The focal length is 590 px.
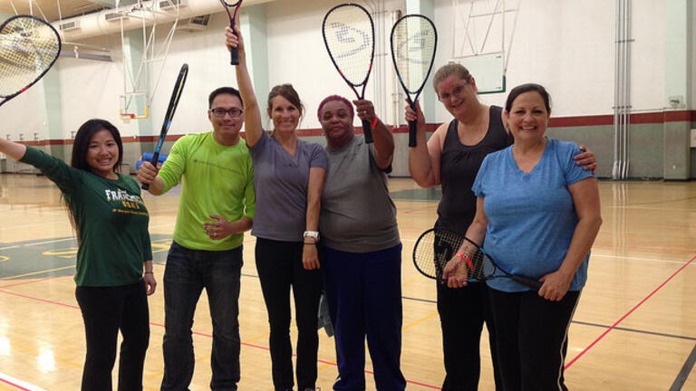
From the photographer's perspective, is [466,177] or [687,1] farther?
[687,1]

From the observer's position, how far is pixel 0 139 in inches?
102

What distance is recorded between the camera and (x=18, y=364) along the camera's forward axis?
425 cm

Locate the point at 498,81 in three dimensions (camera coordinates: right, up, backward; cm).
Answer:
(393, 299, -1543)

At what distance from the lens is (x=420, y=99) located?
18.5 m

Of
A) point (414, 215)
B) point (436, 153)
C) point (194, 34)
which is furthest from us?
point (194, 34)

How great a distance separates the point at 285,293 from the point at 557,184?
5.51ft

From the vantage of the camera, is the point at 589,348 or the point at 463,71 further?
the point at 589,348

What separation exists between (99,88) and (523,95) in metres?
28.5

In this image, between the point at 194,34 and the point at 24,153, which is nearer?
the point at 24,153

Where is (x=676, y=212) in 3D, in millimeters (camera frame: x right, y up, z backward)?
(5699, -291, -10266)

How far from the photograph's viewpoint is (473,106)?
3061 mm

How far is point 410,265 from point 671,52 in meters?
11.3

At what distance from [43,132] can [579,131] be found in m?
24.9

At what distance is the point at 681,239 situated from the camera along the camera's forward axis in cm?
800

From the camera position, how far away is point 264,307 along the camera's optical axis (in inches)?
221

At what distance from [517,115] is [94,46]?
27453mm

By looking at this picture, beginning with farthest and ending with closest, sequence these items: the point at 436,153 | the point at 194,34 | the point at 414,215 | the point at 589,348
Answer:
1. the point at 194,34
2. the point at 414,215
3. the point at 589,348
4. the point at 436,153

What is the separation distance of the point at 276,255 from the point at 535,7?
15341mm

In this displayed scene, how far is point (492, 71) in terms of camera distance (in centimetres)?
1556

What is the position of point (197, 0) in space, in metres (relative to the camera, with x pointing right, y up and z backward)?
(-5.24, 6.78, -20.53)

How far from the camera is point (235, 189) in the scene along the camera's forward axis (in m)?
3.38

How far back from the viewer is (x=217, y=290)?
334 cm
